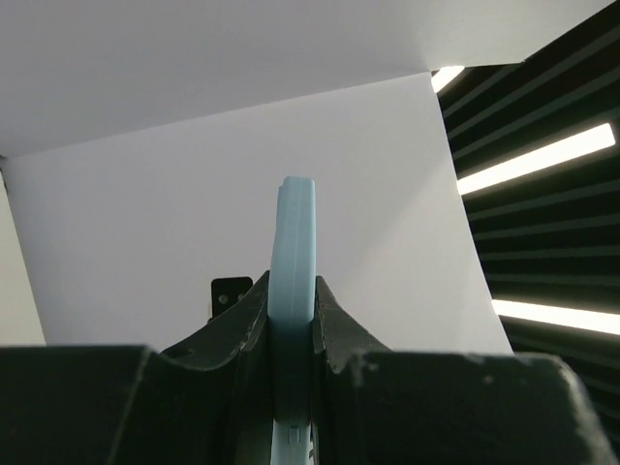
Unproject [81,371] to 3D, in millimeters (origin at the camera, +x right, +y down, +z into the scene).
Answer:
(-20, 12, 33)

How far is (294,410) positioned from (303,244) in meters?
0.047

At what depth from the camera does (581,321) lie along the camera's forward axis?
2.082m

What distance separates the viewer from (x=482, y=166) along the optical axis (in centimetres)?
258.2

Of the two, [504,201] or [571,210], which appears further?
[504,201]

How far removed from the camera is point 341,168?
0.862 meters

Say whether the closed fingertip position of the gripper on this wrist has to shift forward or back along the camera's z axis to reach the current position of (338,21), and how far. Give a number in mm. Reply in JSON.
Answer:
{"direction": "forward", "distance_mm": 438}

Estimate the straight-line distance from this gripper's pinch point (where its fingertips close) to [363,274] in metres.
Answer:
0.717

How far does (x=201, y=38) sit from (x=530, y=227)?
2366 mm

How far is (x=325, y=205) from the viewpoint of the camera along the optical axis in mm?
846

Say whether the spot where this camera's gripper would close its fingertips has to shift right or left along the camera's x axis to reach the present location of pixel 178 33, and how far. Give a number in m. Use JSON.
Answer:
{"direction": "left", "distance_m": 0.168}

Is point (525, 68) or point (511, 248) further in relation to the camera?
point (511, 248)

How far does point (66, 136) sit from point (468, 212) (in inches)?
108.09

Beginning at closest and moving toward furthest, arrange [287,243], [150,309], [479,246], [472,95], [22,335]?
1. [287,243]
2. [22,335]
3. [150,309]
4. [472,95]
5. [479,246]

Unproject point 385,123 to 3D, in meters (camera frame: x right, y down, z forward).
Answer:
(0.182, -0.267, 0.897)

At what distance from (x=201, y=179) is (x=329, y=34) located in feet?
1.224

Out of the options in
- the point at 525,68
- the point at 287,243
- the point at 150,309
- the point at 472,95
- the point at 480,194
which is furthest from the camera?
the point at 480,194

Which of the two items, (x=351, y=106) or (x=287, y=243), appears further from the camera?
(x=351, y=106)

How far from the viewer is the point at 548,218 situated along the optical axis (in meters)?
2.206

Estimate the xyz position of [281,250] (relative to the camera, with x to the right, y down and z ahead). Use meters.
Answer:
(-0.008, 0.004, 0.110)

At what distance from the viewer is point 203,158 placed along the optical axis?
0.794 m

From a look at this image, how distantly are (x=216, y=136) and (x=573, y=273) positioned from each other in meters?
2.216

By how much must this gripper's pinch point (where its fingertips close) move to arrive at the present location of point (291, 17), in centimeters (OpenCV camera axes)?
(-1.9, -33.2, 39.4)

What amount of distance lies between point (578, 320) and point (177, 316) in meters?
2.246

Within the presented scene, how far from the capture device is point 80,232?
2.411 feet

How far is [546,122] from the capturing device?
6.640ft

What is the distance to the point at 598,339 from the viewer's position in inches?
81.72
